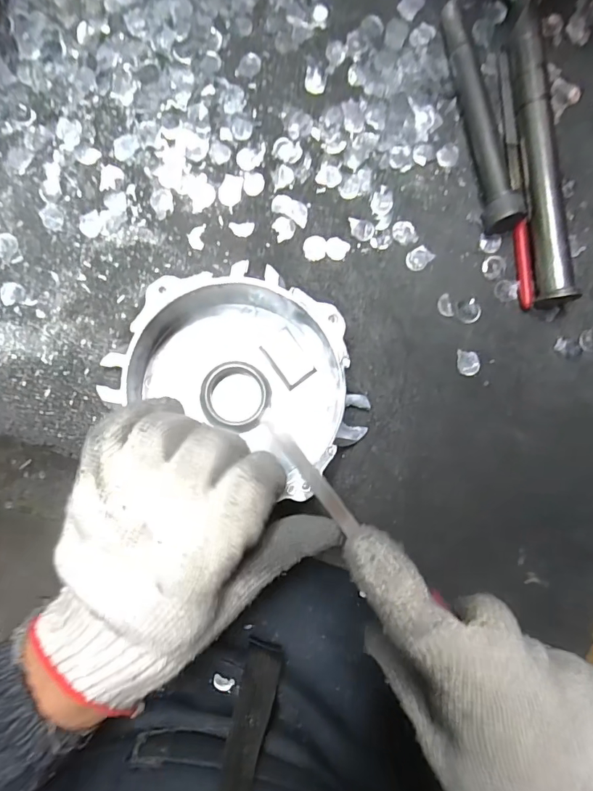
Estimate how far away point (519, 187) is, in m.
0.302
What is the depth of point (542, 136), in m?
0.291
